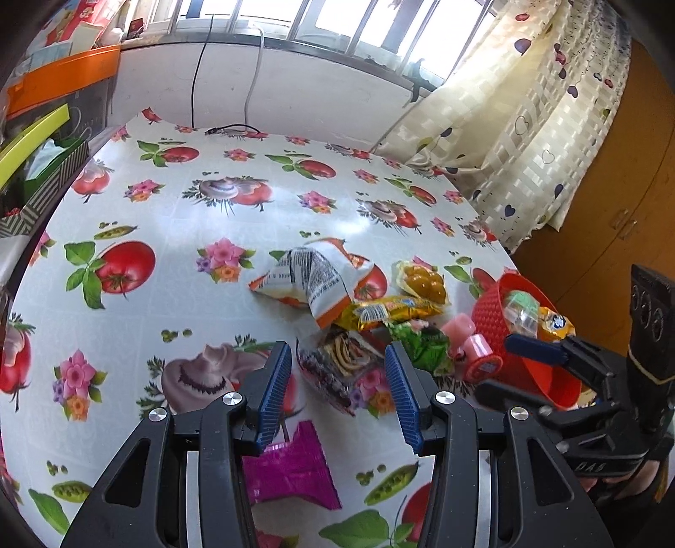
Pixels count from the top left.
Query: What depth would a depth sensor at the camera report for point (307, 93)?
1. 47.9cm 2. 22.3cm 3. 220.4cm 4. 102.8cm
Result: 1. 47.9cm
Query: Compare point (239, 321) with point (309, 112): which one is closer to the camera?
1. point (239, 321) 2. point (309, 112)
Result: 1. point (239, 321)
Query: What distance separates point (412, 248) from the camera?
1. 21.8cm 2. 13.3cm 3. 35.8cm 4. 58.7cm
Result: 3. 35.8cm
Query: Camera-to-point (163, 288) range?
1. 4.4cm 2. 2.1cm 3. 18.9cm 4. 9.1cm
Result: 3. 18.9cm
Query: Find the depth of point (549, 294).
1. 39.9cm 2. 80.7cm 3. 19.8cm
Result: 2. 80.7cm
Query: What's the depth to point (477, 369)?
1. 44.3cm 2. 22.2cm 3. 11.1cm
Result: 2. 22.2cm
